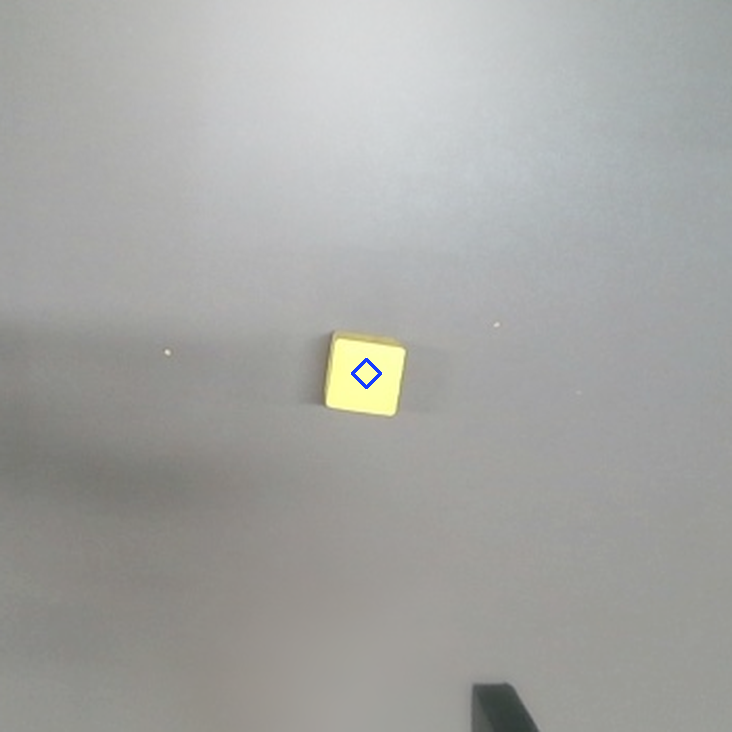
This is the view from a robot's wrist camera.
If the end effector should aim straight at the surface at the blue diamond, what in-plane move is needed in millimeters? 71 mm right, 36 mm up
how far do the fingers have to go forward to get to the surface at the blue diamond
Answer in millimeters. 413 mm
